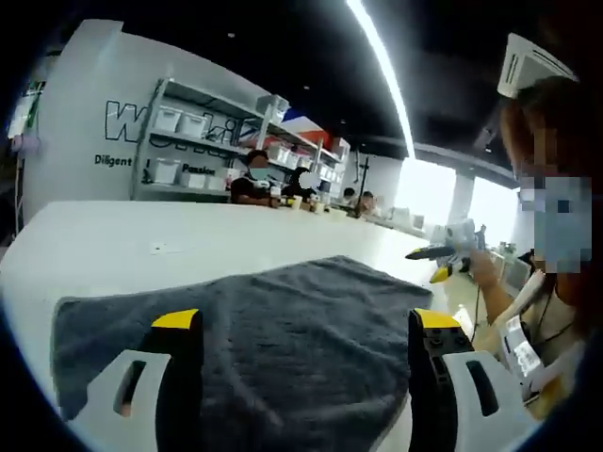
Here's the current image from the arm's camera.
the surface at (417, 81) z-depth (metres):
2.089
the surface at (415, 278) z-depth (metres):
0.548
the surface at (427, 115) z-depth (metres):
3.035
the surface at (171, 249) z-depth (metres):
0.377
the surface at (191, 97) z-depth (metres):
1.756
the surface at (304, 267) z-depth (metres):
0.459
